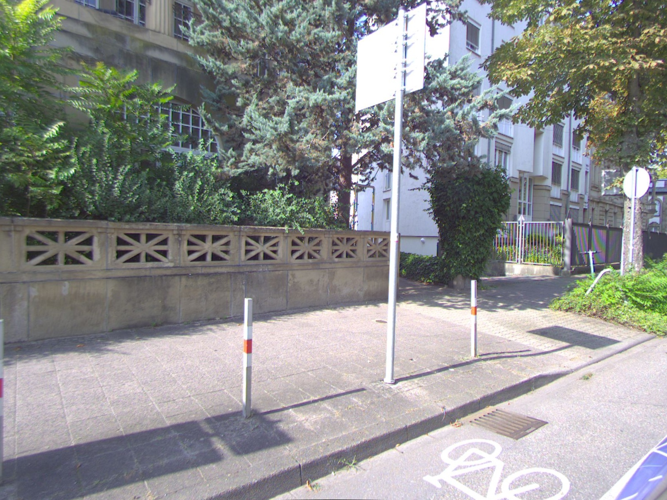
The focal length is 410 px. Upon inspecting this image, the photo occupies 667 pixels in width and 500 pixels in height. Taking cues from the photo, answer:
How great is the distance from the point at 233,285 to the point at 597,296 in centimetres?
704

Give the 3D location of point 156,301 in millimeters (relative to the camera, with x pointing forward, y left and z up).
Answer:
(5656, 2415, -676)

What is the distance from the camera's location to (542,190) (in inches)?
1117

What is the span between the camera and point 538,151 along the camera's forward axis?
27.5 meters

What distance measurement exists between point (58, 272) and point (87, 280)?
32 centimetres

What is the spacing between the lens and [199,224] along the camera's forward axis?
6.00 metres

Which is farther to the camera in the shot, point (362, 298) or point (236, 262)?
point (362, 298)

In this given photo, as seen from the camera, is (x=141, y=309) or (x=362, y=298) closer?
(x=141, y=309)

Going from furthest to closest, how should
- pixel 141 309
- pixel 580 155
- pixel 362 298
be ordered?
pixel 580 155 → pixel 362 298 → pixel 141 309

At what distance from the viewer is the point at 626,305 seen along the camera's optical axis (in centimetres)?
785

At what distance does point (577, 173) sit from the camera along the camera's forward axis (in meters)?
32.3

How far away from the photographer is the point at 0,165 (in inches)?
185

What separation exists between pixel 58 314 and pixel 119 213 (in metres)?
1.39

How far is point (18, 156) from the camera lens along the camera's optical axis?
16.3 feet

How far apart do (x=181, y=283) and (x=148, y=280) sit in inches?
18.4

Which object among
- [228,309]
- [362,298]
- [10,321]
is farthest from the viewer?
[362,298]

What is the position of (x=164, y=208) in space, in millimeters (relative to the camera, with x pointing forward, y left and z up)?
(6778, 2772, 653)

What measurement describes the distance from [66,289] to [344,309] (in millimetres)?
4143

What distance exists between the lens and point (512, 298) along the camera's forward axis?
9.55 metres

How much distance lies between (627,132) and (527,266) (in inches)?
344

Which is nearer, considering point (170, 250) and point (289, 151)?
point (170, 250)

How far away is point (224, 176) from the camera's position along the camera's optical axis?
786cm

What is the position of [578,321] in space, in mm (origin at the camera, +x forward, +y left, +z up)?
(7570, -4487, -1247)
